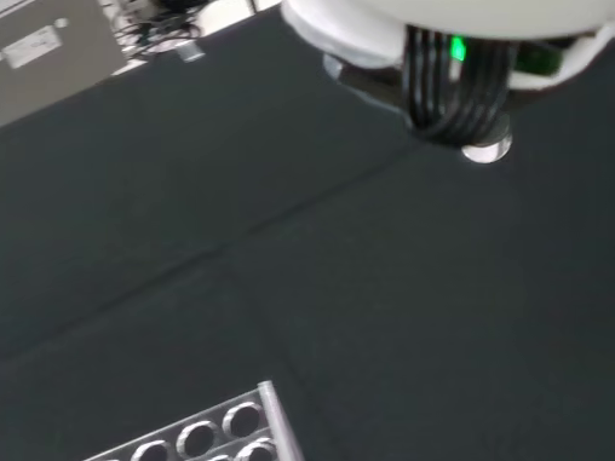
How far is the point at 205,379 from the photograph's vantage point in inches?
19.19

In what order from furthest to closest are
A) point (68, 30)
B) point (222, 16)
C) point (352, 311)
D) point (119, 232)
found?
point (222, 16), point (68, 30), point (119, 232), point (352, 311)

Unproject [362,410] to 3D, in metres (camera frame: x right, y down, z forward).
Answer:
(0.033, 0.108, 0.444)

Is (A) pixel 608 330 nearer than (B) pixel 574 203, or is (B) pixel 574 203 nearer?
(A) pixel 608 330

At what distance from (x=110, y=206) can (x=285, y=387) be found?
0.263 m

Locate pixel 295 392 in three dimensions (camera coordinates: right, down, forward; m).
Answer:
(-0.007, 0.102, 0.464)

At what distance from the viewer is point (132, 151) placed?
27.49 inches

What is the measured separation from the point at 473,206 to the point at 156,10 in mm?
2130

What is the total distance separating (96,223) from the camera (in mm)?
632

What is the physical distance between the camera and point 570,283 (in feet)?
1.566

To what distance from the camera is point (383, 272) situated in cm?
52.0

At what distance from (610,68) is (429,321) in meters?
0.306

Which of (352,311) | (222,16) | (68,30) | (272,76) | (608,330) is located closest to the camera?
(608,330)

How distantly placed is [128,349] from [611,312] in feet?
1.050

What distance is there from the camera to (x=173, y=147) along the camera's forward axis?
2.264ft

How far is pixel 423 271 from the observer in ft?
1.682

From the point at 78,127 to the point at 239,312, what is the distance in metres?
0.333

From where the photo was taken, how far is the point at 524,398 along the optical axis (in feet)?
1.400

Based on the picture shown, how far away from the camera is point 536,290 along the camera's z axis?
1.573 feet

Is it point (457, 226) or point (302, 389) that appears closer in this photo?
point (302, 389)

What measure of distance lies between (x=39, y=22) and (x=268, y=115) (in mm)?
1464

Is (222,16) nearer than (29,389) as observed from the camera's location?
No

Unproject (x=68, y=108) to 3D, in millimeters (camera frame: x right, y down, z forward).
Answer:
(-251, -129, 783)
